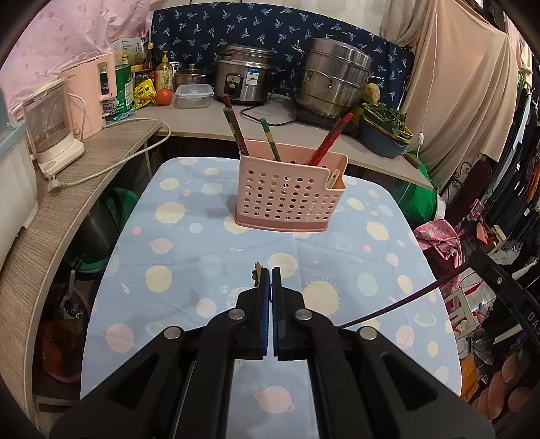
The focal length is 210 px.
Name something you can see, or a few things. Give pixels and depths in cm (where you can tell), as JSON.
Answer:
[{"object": "steel steamer", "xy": [332, 78], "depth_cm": 58.8}, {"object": "tomato", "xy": [164, 96], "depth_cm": 64.1}, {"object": "dark chopstick", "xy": [235, 125], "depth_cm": 24.1}, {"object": "thin gold utensil", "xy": [257, 272]}, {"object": "pink kettle", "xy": [91, 95]}, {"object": "clear jug", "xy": [51, 125]}]

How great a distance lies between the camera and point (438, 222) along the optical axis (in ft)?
2.760

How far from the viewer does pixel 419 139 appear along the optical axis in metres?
0.730

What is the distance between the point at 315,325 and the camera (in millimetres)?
71

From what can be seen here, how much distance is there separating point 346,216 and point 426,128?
1.021 meters

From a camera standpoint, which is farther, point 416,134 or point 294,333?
point 416,134

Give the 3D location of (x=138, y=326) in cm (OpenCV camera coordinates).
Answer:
(-18.5, 15.0, 21.8)

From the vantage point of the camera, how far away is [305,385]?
0.208 m

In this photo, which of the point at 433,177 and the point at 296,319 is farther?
the point at 433,177

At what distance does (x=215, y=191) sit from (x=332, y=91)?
22.22 inches

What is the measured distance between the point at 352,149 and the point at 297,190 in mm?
478

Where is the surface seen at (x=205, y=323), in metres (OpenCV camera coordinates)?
(-0.090, 0.143, 0.248)

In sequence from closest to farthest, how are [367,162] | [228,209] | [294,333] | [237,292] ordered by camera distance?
[294,333]
[237,292]
[228,209]
[367,162]

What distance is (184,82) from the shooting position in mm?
763

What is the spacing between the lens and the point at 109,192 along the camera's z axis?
0.482 m

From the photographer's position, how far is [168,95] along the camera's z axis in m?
0.650

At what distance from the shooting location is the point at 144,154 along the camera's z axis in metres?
0.547

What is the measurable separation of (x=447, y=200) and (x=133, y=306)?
1.616 metres
